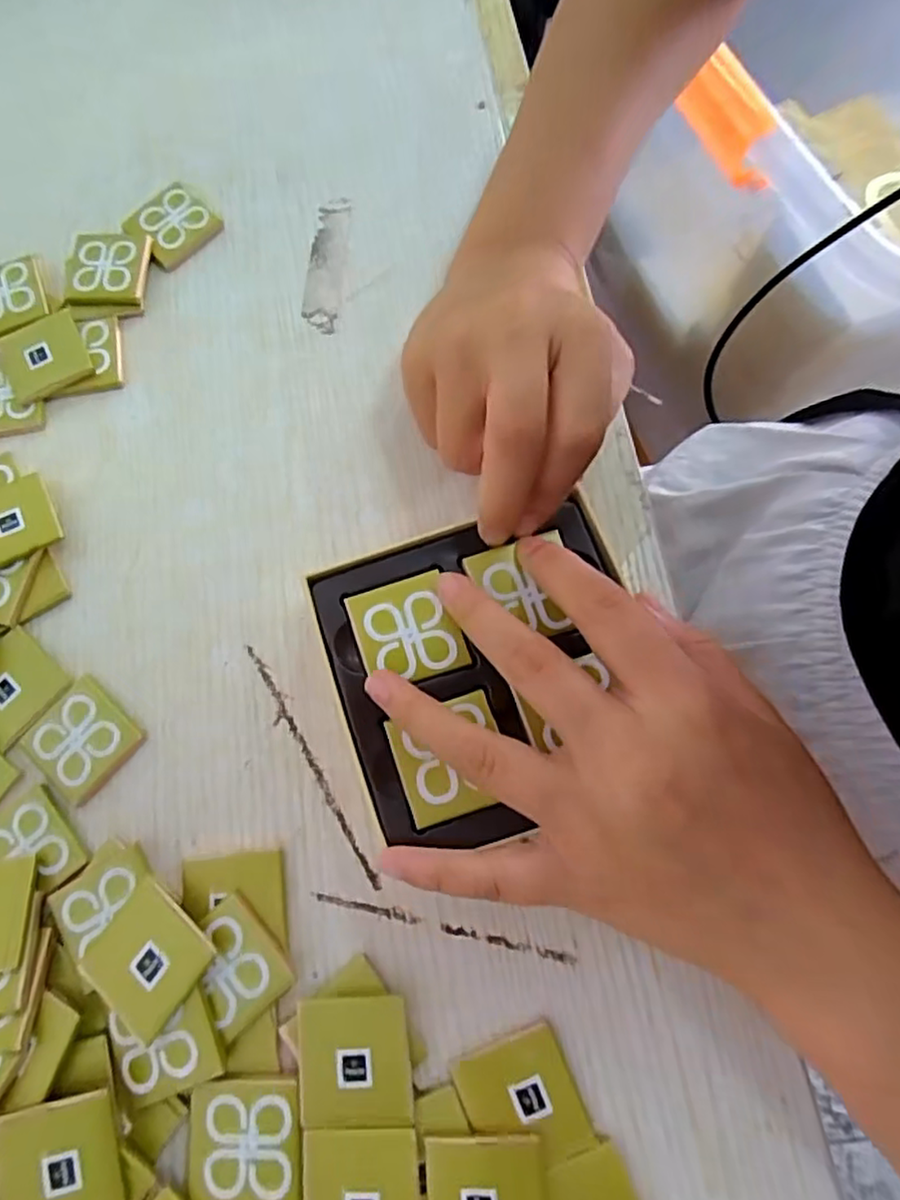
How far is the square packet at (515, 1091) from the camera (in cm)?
20.8
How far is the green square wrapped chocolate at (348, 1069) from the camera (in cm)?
21.1
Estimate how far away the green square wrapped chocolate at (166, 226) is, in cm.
31.1
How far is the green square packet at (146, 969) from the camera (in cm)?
21.7
